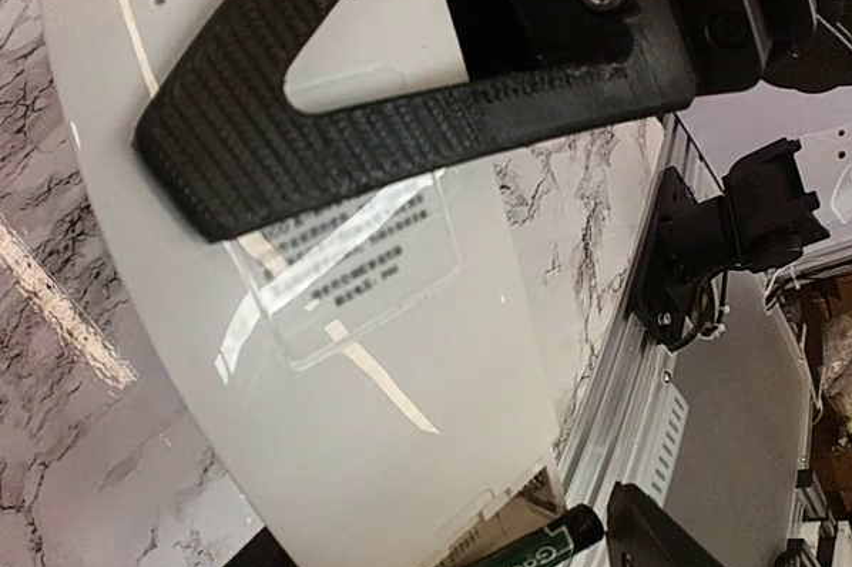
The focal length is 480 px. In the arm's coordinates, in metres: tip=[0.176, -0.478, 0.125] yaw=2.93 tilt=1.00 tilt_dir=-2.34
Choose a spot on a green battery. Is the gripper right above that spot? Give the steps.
Green battery: pixel (577, 530)
Going straight down, the gripper lands at: (469, 513)
Gap right in the picture ≈ 0.016 m
Gap up in the picture ≈ -0.004 m
Picture right, in the arm's axes = (cos(yaw), sin(yaw)) = (cos(2.93), sin(2.93)) = (-0.978, 0.210)
Picture up, in the arm's axes = (-sin(yaw), cos(yaw)) = (-0.210, -0.978)
Move = gap right * picture right + gap up * picture up = 0.016 * (-0.978, 0.210) + (-0.004) * (-0.210, -0.978) = (-0.015, 0.007) m
Goal = tip + move = (0.176, -0.478) + (-0.015, 0.007) = (0.161, -0.471) m
Distance to move = sqrt((-0.015)^2 + 0.007^2) = 0.017 m
Lined up (within 0.02 m)? 0.017 < 0.02, so yes
